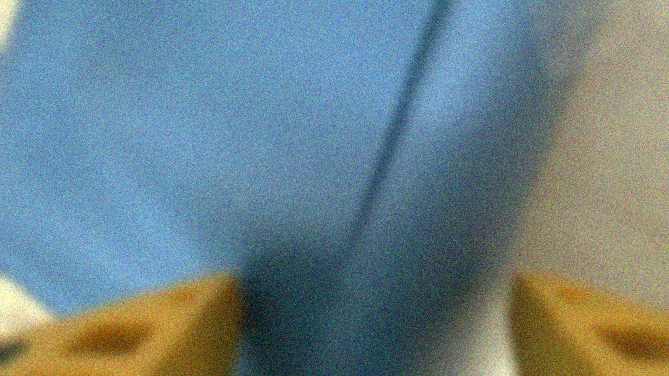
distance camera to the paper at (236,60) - 101 millimeters
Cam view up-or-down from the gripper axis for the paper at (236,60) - up
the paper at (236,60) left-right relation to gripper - left
